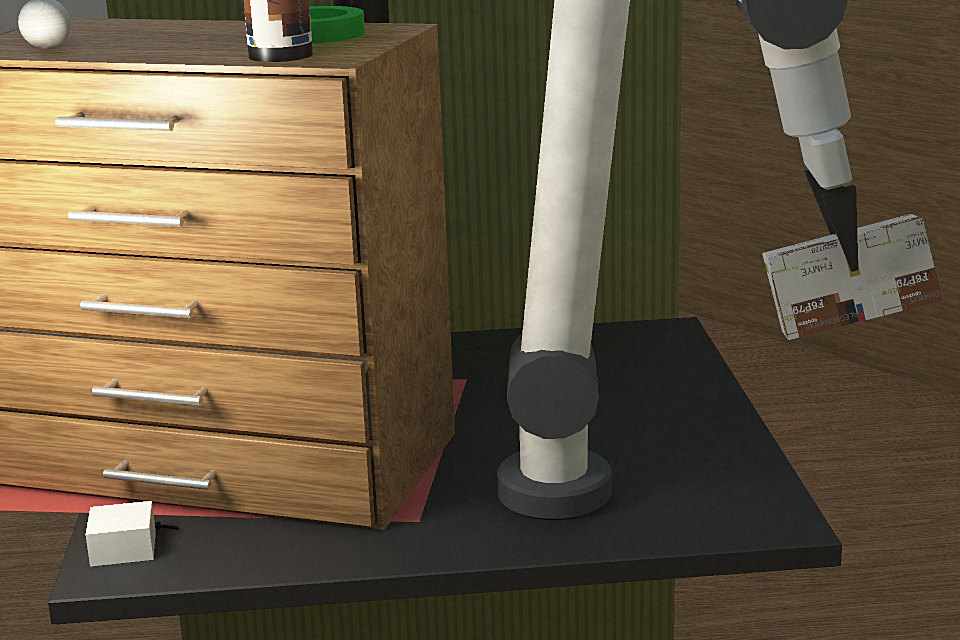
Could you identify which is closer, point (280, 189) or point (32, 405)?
point (280, 189)

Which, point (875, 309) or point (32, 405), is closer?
point (875, 309)

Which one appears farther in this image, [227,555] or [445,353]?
[445,353]

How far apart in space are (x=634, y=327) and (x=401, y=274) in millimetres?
666

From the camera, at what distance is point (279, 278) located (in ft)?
5.342

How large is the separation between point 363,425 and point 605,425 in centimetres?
41.8

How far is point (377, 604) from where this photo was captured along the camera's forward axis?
2662mm

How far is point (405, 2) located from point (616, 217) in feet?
1.590

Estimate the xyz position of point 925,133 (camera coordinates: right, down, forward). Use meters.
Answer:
(1.195, -0.500, 4.057)

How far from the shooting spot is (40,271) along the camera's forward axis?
5.626 feet

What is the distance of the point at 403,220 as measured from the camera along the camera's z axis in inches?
67.09

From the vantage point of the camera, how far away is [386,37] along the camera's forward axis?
5.573 ft

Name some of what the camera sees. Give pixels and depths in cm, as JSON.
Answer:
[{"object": "box", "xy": [845, 294], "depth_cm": 165.0}]

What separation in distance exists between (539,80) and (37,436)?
0.982 metres

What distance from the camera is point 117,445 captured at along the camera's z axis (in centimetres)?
176.9

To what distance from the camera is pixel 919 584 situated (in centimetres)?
326.0

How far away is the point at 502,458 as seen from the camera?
6.169 feet

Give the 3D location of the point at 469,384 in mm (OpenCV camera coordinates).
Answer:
(-15, 90, 2104)
